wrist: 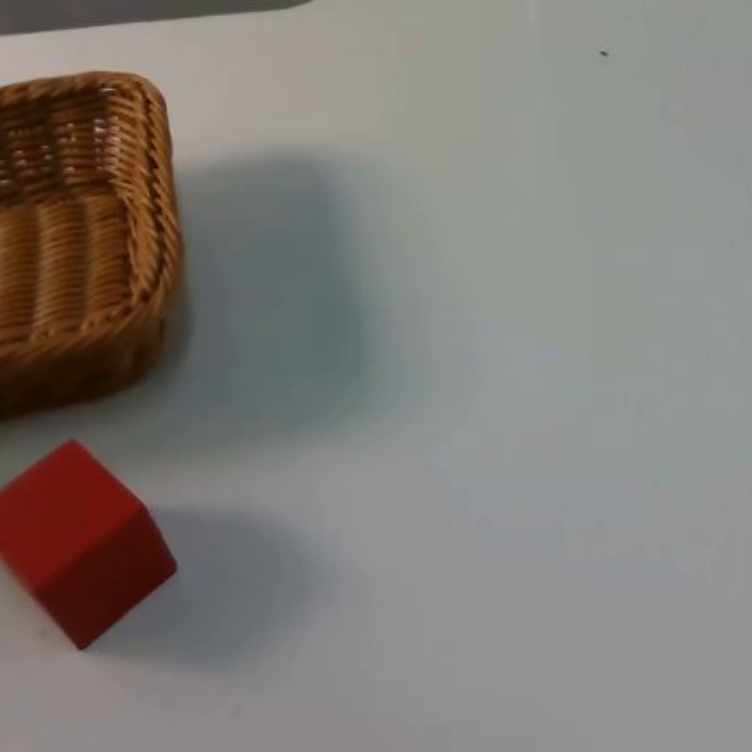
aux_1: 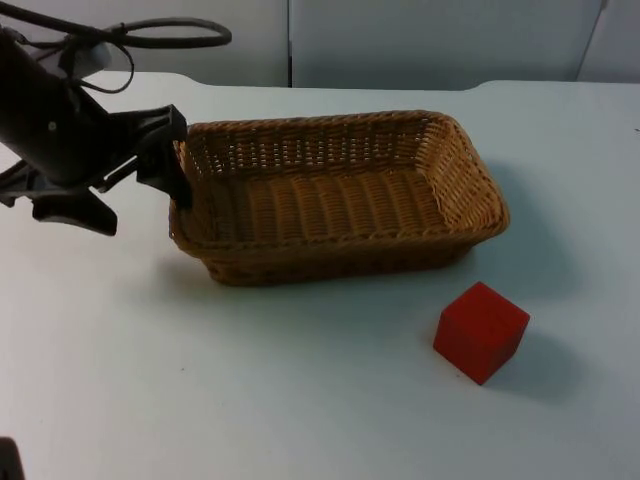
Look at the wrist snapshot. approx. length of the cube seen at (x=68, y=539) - 68 mm
